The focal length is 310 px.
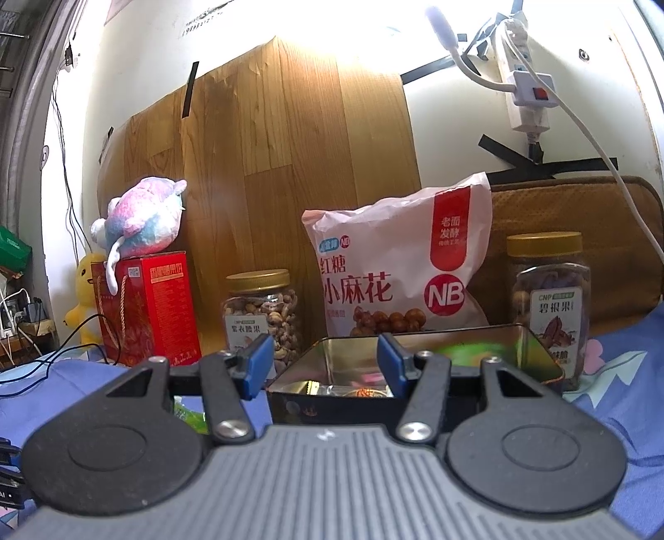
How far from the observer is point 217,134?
47.8 cm

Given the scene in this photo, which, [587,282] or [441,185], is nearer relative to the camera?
[587,282]

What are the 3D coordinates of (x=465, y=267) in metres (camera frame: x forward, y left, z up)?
(0.292, -0.144, -0.001)

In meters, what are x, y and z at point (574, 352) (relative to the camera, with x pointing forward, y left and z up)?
(0.223, -0.251, -0.086)

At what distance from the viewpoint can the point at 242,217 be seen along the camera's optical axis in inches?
18.82

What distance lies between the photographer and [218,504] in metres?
0.035

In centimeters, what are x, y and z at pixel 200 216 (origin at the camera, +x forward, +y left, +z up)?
(51.4, 22.0, 9.0)

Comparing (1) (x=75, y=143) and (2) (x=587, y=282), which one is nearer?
(2) (x=587, y=282)

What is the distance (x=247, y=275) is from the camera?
1.328ft

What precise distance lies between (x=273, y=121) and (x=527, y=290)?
0.411m

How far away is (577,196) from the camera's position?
27.8 centimetres

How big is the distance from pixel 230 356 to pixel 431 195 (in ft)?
0.946

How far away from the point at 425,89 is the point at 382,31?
0.122 meters

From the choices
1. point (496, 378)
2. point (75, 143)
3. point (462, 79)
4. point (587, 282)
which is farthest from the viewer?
point (75, 143)

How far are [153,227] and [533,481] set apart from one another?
513 millimetres

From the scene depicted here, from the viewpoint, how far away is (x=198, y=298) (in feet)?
1.753

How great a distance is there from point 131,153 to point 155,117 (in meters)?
0.105

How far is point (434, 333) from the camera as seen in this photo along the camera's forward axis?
0.275m

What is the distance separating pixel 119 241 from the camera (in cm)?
40.0

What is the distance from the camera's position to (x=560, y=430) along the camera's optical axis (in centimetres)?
4.4

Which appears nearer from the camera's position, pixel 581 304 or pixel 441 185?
pixel 581 304

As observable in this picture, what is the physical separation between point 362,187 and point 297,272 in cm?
15.4

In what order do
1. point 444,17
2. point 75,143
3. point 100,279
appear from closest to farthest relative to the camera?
point 444,17, point 100,279, point 75,143
